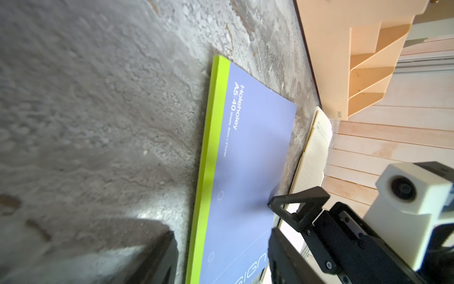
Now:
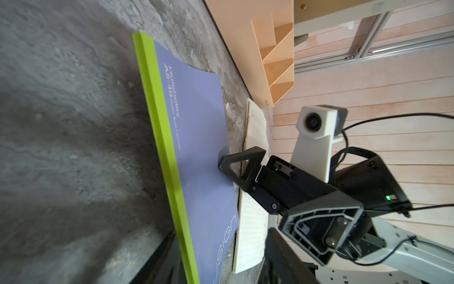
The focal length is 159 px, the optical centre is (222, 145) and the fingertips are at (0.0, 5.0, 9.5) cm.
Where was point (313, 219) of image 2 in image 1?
out of view
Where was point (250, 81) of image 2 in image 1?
[325, 89]
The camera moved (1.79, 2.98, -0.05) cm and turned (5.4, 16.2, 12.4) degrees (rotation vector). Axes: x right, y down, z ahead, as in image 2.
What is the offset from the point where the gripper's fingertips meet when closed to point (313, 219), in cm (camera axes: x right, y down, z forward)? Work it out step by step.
Match in image 1: out of view, so can't triangulate
Depth ≈ 14.7 cm
Right of the camera ≈ 8.4 cm
Down from the camera ≈ 6.5 cm
From the fingertips = (right, down, depth) − fingertips = (8.4, 6.5, 14.7) − (0.0, 5.0, 9.5) = (8.4, 1.5, 5.2) cm
If I closed now, would that point be between the fingertips? no
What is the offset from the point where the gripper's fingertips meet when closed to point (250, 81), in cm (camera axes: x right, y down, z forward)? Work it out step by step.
Match in image 1: (325, 89)
Lens distortion: small, but non-square pixels can throw off triangulation
Depth ≈ 30.3 cm
Right of the camera ≈ 5.2 cm
Down from the camera ≈ -11.3 cm
From the fingertips = (right, down, depth) − fingertips = (5.2, -11.3, 30.3) − (0.0, 5.0, 9.5) = (5.2, -16.3, 20.8) cm
If I closed now, would that point be between the fingertips? no
